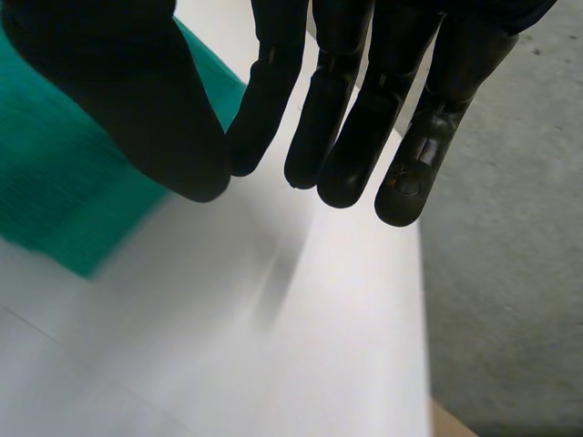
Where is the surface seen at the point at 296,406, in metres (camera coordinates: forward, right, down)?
(0.170, 0.004, 0.091)

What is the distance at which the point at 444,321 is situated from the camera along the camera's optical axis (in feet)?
2.67

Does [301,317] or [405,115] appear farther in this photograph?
[405,115]

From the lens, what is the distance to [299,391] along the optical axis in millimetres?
176

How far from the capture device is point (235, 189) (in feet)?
0.71

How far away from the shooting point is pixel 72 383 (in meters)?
0.11

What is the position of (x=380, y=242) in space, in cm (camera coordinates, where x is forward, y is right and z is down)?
(32.7, 8.4, 2.5)

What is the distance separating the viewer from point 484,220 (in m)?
0.65

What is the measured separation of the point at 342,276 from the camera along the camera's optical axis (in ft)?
0.83

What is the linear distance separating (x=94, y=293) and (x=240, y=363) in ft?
0.23

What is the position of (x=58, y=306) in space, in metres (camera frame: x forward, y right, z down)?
(0.120, -0.078, 0.031)

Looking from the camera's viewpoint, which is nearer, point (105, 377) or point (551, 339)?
point (105, 377)

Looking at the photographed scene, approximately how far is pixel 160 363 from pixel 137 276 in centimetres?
3.6

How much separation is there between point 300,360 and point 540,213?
0.61m

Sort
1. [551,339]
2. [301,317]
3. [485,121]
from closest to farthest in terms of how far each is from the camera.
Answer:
[301,317] < [485,121] < [551,339]

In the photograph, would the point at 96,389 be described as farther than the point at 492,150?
No

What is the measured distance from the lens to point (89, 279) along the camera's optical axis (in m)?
0.13

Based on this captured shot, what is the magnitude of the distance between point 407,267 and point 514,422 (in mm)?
897

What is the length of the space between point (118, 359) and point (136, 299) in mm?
23

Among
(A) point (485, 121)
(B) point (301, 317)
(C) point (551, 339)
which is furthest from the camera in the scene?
(C) point (551, 339)

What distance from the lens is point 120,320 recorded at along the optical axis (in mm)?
132

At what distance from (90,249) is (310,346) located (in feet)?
0.40

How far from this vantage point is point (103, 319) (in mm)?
128
